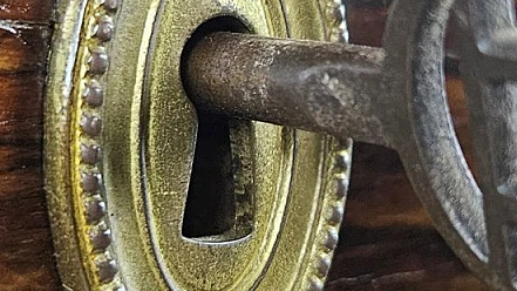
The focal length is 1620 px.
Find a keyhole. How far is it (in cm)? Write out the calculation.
Position in the image: (217, 167)
Opposite edges: (217, 17), (217, 239)
Span in the image = 239 − 17 = 222 px
Physical span ≈ 2.1 cm
Distance = focal length × physical span / span in the image = 1620 × 2.1 / 222 = 15.3 cm
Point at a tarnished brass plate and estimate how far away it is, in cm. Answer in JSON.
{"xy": [155, 133], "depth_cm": 14.0}
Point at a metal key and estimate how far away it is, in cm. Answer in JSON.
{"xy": [500, 133], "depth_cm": 11.9}
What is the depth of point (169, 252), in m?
0.142
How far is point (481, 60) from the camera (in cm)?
11.8
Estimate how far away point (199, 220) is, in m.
0.151
